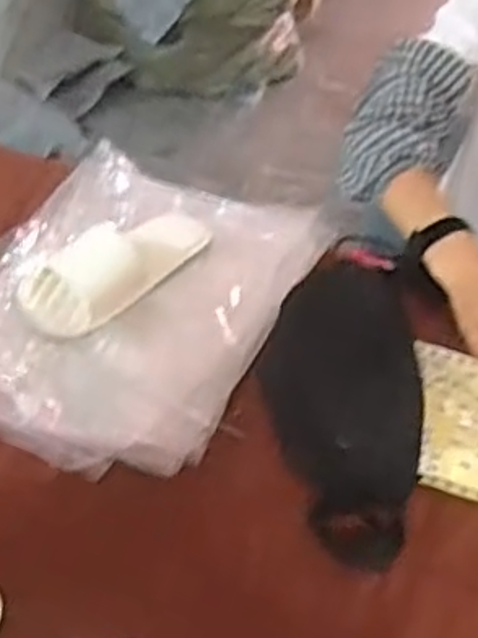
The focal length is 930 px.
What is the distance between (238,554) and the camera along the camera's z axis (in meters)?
0.757

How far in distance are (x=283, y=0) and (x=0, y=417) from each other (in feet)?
7.177

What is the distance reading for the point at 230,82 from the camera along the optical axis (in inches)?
110.51

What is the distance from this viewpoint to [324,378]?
0.867 m

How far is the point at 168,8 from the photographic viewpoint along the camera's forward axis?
8.255ft

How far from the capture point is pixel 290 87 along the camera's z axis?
2.908 m

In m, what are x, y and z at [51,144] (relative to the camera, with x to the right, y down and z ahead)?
(-0.519, -0.477, 2.576)

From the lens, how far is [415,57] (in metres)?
1.045

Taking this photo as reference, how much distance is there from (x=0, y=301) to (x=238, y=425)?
280 mm

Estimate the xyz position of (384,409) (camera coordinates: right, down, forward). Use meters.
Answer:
(0.133, 0.084, 0.859)

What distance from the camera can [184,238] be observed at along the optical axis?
1.038m

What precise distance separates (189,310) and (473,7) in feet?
1.528

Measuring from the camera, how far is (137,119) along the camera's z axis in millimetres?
2779

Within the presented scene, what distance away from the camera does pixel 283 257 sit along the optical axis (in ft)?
3.212

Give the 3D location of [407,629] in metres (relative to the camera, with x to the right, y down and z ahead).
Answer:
(0.134, 0.249, 0.740)

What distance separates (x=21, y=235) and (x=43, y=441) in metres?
0.283

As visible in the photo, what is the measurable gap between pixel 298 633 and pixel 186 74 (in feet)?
7.326

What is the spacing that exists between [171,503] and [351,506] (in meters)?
0.155
